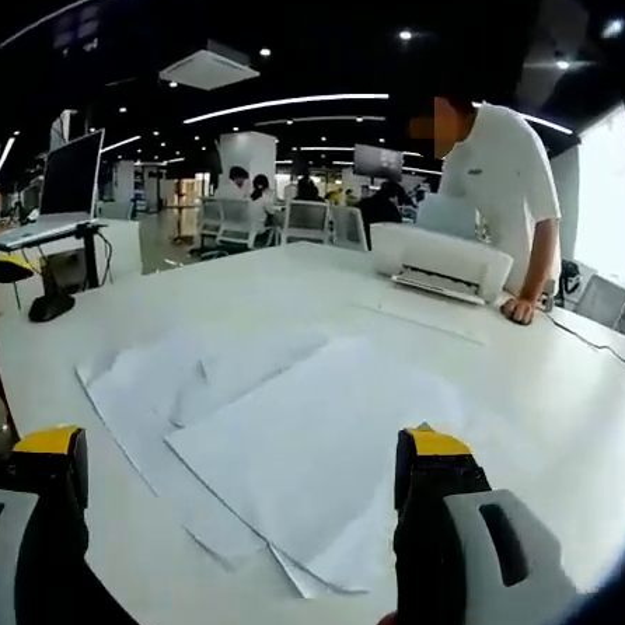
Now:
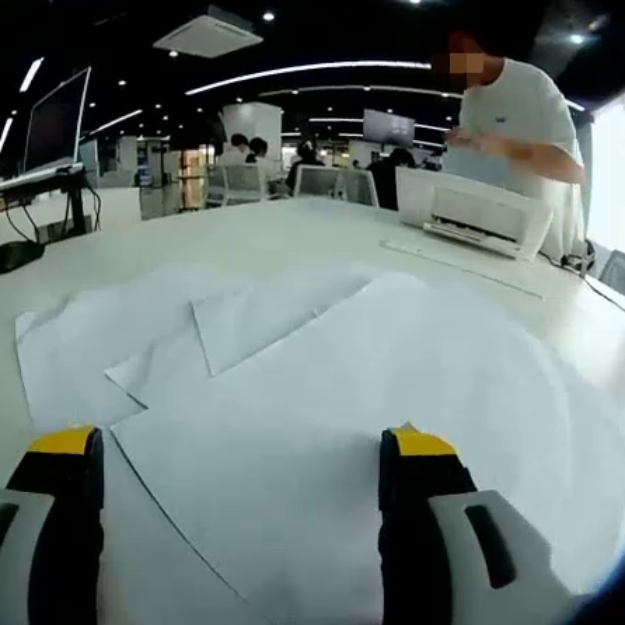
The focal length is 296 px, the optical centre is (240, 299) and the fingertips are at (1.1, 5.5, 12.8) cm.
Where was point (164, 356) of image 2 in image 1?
[188, 400]
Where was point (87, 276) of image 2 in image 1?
[115, 330]
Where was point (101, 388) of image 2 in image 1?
[152, 417]
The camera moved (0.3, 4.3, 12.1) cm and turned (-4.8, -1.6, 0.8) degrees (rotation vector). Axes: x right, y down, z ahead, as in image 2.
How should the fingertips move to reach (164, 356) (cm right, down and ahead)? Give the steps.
In image 1: (188, 400)
Lens distortion: small
Without the rotation = (188, 400) rotated by (4.8, 1.6, -0.8) degrees = (199, 373)
Shift in x = 199 - 164 = 35 px
Pixels from centre = 199 - 240 = -41 px
Depth = (focal length × move right - pixels from centre × move ahead) / shift = (296 × 0.3 - (-41) × 12.1) / 35 = (88.8 - (-496.1)) / 35 = 584.9 / 35 = 16.7 cm
Right of the camera ≈ -4.4 cm
Down from the camera ≈ 3.4 cm
From the fingertips = (right, down, depth) - fingertips = (-4.4, 3.4, 16.7) - (1.1, 5.5, 12.8) = (-5.5, -2.1, 3.9) cm
Between the fingers? no
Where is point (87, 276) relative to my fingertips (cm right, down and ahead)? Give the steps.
In image 1: (115, 330)
Lens distortion: too large to triangulate
Estimated depth ≈ 29.3 cm
Right of the camera ≈ -16.8 cm
Down from the camera ≈ -2.5 cm
From the fingertips = (right, down, depth) - fingertips = (-16.8, -2.5, 29.3) - (1.1, 5.5, 12.8) = (-17.9, -8.0, 16.5) cm
Between the fingers? no
